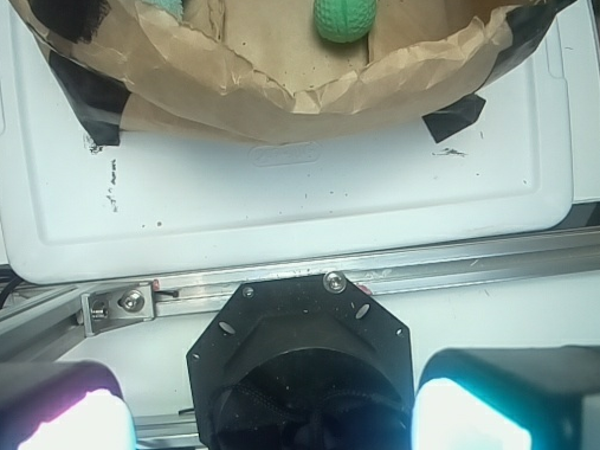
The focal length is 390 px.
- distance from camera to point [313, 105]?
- Somewhere near 0.15 meters.
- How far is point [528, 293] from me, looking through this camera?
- The depth is 0.30 meters.
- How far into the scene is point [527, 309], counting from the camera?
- Depth: 0.30 meters.
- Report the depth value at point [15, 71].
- Around 0.26 meters.
